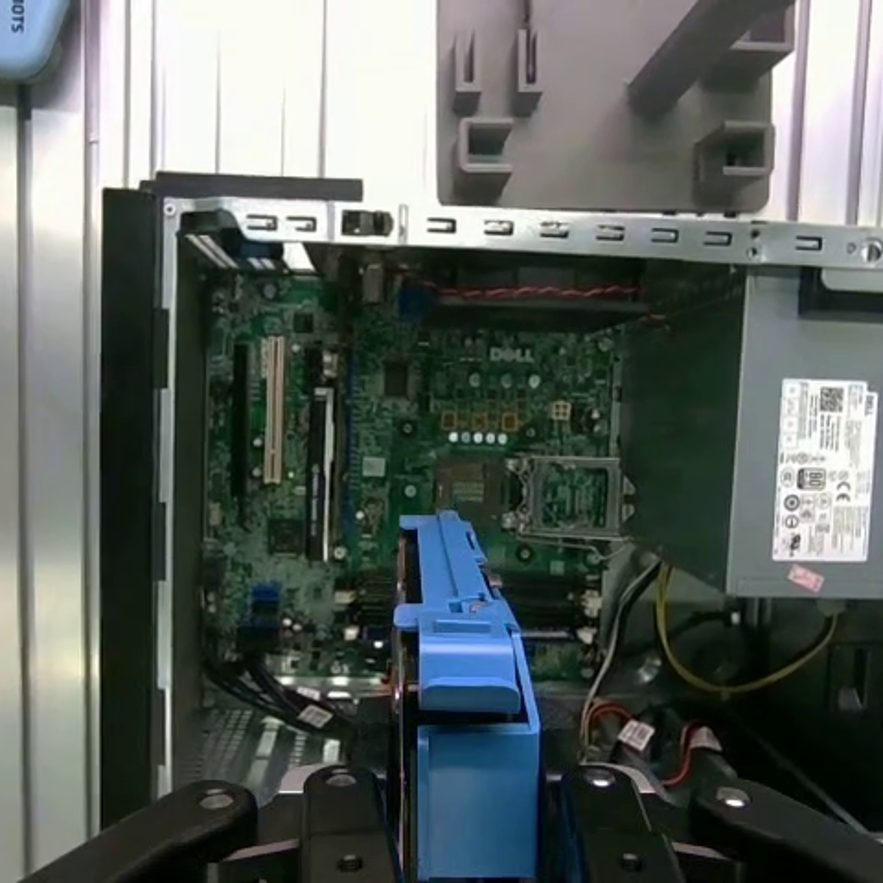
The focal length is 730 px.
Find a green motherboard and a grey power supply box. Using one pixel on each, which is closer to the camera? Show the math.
Green motherboard: pixel (363, 414), depth ≈ 43.9 cm
Grey power supply box: pixel (771, 433), depth ≈ 30.8 cm
Depths: 30.8 < 43.9
Answer: grey power supply box
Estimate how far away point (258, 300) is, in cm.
43.3
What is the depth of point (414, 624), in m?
0.151
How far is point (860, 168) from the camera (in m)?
0.463
